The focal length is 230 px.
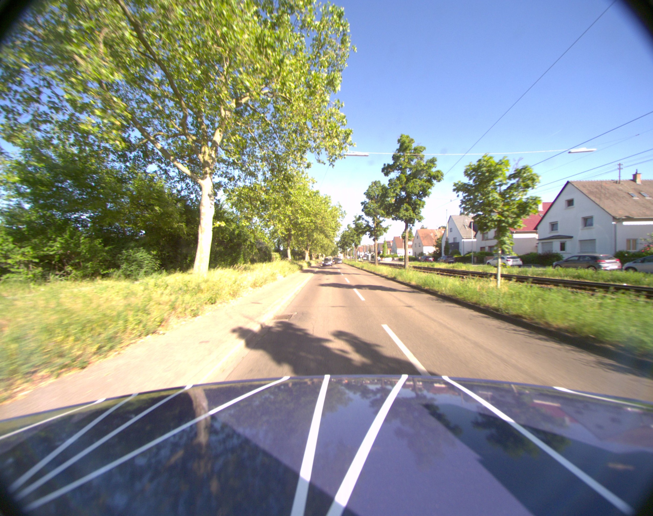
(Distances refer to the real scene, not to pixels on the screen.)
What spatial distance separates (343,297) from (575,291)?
396 inches

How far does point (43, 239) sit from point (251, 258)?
69.4 ft

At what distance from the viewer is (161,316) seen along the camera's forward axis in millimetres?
4809

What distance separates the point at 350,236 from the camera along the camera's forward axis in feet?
155

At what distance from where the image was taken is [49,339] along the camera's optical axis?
10.5ft

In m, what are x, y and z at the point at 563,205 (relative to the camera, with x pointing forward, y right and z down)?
(29.92, 30.72, -7.12)

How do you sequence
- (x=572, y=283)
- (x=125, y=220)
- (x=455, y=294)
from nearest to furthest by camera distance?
(x=455, y=294), (x=125, y=220), (x=572, y=283)

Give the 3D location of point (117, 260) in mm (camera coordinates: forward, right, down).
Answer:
(10925, -10028, -2)

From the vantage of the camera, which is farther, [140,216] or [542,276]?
[542,276]

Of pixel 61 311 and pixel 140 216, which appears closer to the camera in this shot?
pixel 61 311

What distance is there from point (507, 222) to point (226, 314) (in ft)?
28.2

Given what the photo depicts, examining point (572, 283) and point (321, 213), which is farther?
point (321, 213)

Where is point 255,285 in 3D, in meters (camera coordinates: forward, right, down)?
(10.61, -3.36, 1.17)

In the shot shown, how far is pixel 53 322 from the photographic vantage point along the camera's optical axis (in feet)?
11.3

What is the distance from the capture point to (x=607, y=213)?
991 inches

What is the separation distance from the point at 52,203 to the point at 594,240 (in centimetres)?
4475

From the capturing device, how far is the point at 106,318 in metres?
3.81

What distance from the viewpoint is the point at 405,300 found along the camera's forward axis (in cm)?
871

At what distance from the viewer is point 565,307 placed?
567cm

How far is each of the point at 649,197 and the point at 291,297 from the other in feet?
145

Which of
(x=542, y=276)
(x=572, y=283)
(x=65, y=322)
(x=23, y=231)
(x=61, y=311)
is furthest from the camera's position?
(x=542, y=276)

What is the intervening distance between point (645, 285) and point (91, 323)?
18557 millimetres

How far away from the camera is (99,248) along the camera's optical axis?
988cm
